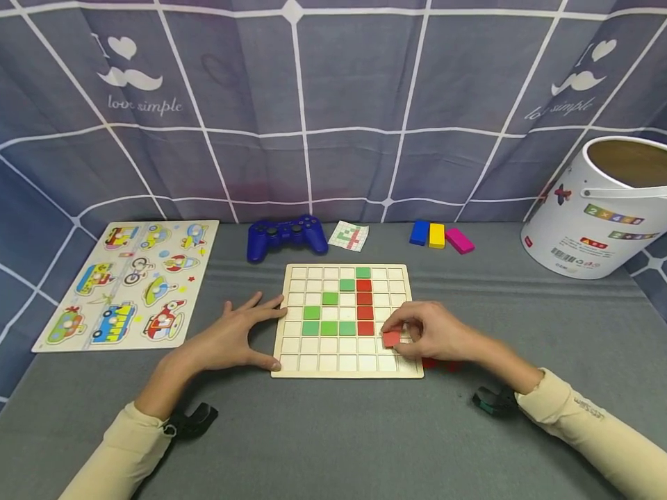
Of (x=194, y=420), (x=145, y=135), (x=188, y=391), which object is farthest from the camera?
(x=145, y=135)

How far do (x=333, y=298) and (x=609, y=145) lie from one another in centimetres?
54.8

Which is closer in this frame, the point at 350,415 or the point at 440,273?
the point at 350,415

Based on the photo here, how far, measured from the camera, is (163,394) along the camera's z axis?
0.38m

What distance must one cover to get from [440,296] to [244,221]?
1.407 feet

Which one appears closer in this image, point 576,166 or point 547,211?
point 576,166

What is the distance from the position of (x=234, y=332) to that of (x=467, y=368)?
1.117 feet

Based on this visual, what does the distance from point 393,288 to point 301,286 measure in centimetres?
16.4

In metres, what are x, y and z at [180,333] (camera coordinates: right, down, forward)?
(-0.241, 0.145, 0.514)

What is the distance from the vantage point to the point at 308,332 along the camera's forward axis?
0.51m

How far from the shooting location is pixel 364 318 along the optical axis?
0.52 m

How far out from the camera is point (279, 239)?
604mm

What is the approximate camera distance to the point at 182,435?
1.334 ft

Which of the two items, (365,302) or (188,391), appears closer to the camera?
(188,391)

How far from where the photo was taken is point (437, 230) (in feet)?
2.12

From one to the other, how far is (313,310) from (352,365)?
11.6 cm

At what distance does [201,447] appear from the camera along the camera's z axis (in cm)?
41.4

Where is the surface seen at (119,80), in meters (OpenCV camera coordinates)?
(-0.296, -0.262, 0.453)

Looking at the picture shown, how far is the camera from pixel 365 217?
67.6cm

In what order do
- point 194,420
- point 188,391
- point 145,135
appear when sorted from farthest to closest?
point 145,135 > point 188,391 > point 194,420

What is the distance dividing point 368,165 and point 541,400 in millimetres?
446

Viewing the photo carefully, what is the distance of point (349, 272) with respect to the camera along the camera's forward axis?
58.7 centimetres

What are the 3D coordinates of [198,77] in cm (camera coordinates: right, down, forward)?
(-18.1, -25.7, 43.6)
